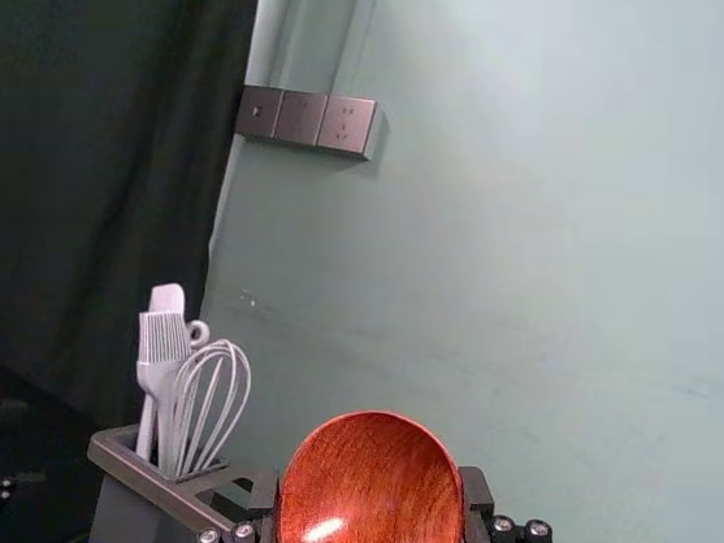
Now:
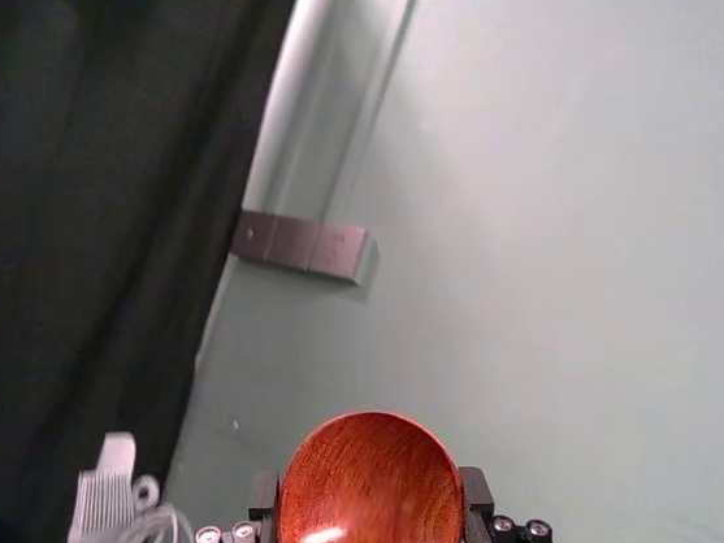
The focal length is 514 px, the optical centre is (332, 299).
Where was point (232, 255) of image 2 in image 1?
[237, 134]
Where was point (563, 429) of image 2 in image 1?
[569, 292]
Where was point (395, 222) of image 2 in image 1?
[406, 92]
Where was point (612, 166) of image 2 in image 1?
[637, 20]
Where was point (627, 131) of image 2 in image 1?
out of view
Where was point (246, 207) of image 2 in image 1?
[249, 82]
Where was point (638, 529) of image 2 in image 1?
[634, 378]
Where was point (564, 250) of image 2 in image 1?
[580, 114]
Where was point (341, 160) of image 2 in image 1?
[347, 26]
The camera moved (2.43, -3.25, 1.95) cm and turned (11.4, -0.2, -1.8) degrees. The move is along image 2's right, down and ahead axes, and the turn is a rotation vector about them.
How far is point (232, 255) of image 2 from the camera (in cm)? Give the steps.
Same point in image 1: (237, 134)
Lens distortion: small
Corrected for the turn = (237, 134) rotated by (-11.4, 0.2, 1.8) degrees = (246, 239)
Disparity in y = 239 - 255 = -16 px
Pixels from centre = 239 - 299 = -60 px
Depth = (focal length * move down - pixels from centre * move ahead) / disparity = (514 * (-3.25) - (-60) * 1.95) / (-16) = (-1670.5 - (-117)) / (-16) = -1553.5 / (-16) = 97.1 cm
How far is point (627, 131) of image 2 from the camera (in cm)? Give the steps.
Same point in image 1: out of view, so can't triangulate
Depth by eye ~ 71.9 cm
